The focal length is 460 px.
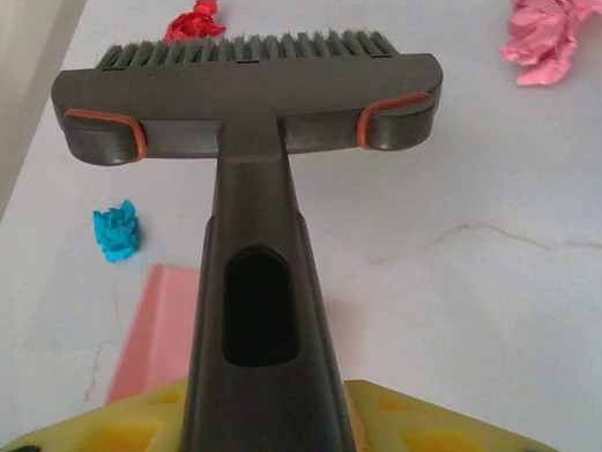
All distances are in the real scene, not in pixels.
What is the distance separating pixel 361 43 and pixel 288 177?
9.4cm

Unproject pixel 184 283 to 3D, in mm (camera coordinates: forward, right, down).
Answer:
(309, -81, 40)

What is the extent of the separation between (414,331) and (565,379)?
0.223 ft

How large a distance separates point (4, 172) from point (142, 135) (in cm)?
42.1

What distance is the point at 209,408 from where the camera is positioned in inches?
2.40

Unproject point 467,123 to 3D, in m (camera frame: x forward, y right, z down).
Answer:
(0.245, 0.087, -0.054)

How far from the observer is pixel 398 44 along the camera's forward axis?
27.2cm

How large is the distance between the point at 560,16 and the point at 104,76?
194 mm

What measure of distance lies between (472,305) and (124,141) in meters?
0.177

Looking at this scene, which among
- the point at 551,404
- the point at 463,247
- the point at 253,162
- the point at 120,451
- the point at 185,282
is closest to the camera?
the point at 120,451

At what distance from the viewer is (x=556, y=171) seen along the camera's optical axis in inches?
8.73

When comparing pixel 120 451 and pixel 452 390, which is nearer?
pixel 120 451

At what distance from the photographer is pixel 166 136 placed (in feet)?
0.462

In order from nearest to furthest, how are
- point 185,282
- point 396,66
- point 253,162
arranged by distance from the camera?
point 253,162, point 396,66, point 185,282

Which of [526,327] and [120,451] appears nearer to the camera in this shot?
[120,451]

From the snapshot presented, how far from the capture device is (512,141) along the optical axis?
0.233 meters

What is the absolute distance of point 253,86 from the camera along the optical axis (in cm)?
15.1

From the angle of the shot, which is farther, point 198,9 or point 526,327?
point 198,9

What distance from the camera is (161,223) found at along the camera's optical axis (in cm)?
33.0

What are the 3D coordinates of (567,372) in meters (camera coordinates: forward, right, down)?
(0.204, 0.117, 0.065)

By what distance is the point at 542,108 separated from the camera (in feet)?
0.754

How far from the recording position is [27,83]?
18.47 inches

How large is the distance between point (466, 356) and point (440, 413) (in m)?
0.161
